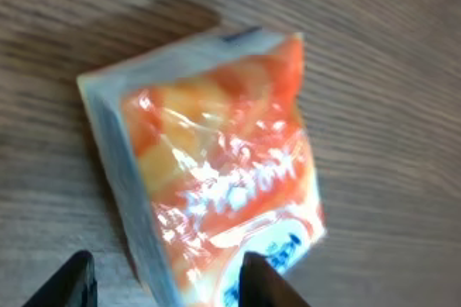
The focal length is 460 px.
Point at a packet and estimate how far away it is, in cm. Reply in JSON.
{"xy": [192, 106], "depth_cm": 10.5}
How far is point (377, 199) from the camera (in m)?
0.197
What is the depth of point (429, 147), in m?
0.209
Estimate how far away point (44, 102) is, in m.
0.114
